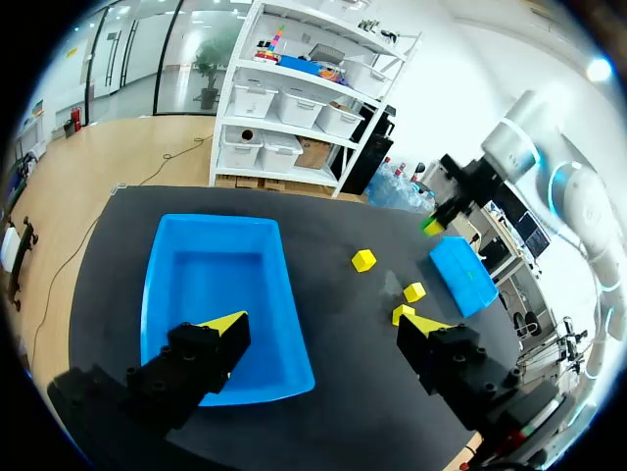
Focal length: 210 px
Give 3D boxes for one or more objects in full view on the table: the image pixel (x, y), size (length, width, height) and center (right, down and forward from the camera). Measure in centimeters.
1. yellow cube: [363, 260]; [3.4, 2.8, 2.9]; [9.5, 5.1, 38.7] cm

